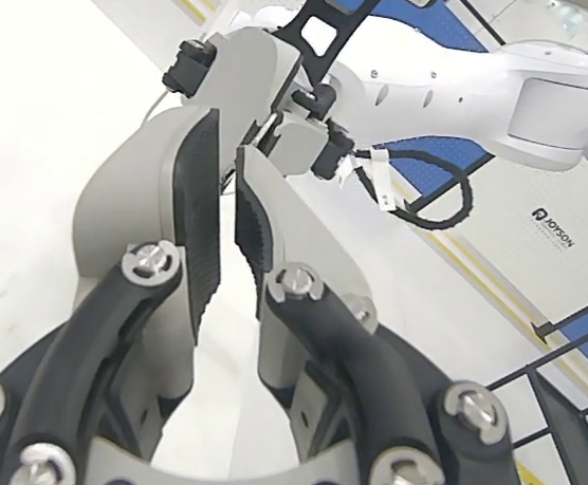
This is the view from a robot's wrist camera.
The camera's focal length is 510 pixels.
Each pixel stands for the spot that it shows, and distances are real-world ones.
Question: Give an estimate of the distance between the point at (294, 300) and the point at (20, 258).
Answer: It's about 11.9 inches.

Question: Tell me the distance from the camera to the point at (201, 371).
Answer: It's 16.6 inches away.

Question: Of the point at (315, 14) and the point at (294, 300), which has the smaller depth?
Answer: That's the point at (294, 300).

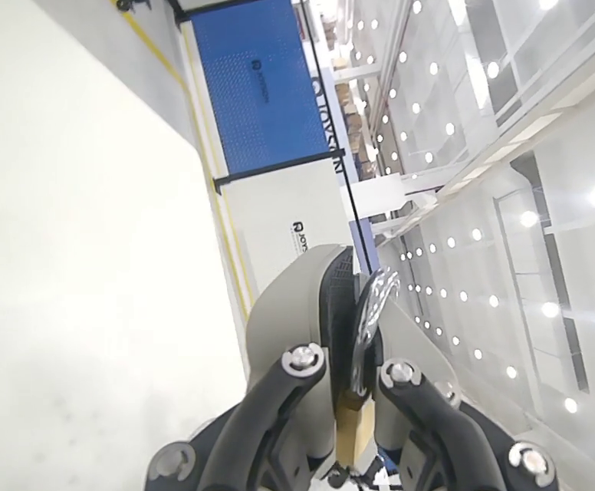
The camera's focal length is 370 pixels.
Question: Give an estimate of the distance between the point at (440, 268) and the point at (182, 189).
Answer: It's about 293.6 inches.

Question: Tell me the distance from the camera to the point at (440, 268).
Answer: It's 288.9 inches away.

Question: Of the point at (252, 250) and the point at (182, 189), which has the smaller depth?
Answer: That's the point at (182, 189).

